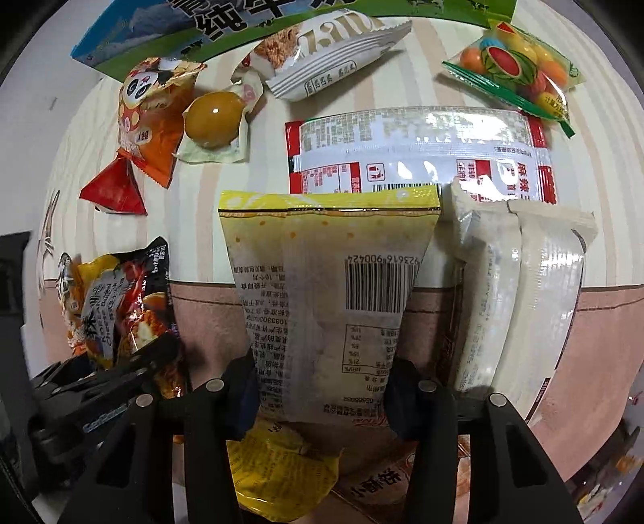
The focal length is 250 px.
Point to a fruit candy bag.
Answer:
(519, 68)

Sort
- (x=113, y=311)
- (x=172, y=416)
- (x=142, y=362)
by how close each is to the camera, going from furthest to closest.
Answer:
(x=113, y=311)
(x=142, y=362)
(x=172, y=416)

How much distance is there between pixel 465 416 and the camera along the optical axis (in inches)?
2.40

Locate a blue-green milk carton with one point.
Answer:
[241,24]

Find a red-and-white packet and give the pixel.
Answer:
(418,148)

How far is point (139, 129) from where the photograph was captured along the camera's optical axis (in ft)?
0.404

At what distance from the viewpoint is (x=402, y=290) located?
76 mm

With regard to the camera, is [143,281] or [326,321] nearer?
[326,321]

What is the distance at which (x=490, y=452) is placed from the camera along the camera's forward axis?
0.147ft

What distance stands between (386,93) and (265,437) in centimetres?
20.6

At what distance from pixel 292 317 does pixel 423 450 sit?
0.198ft

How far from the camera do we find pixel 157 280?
0.531ft

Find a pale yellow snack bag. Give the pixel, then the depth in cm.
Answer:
[322,290], 8.0 cm

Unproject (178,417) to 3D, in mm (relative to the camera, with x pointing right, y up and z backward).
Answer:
(-46, -47, -61)

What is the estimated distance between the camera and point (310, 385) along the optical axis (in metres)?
0.089

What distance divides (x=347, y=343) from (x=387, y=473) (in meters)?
0.105

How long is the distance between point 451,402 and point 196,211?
17.7cm

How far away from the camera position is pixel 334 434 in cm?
13.2

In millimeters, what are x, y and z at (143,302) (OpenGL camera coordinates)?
(-133, -23, -153)

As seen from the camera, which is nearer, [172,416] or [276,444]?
[172,416]

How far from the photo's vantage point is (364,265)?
0.075 metres
